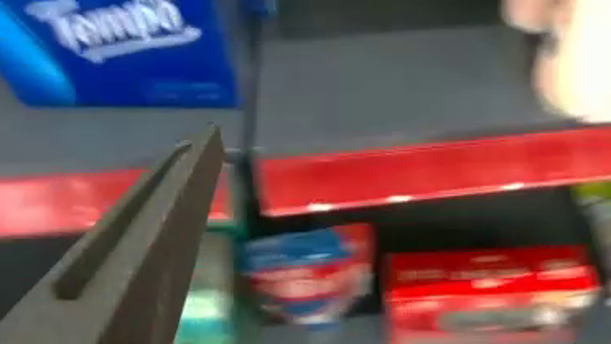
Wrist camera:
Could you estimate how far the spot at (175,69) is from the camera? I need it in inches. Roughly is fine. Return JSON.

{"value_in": 15}

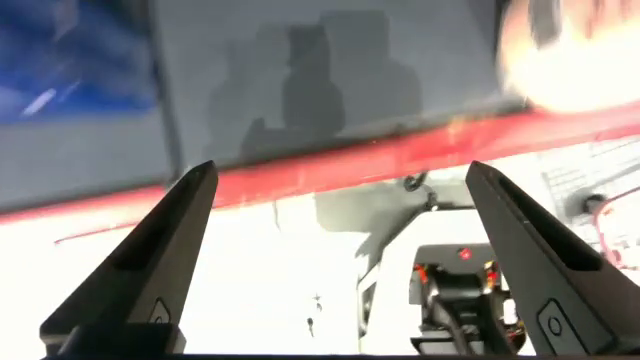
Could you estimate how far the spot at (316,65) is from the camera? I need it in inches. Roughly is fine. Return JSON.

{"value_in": 9}

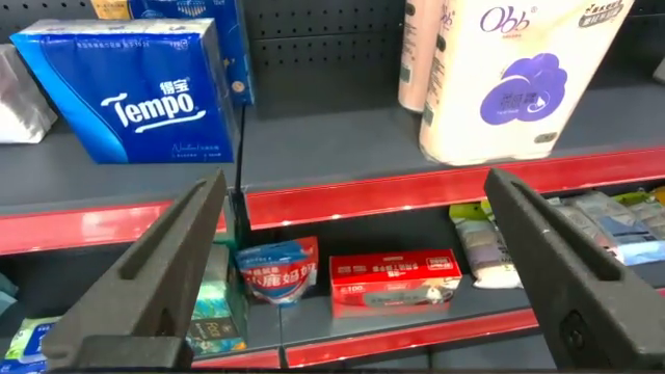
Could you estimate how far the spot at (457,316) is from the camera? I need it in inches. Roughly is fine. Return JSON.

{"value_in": 27}

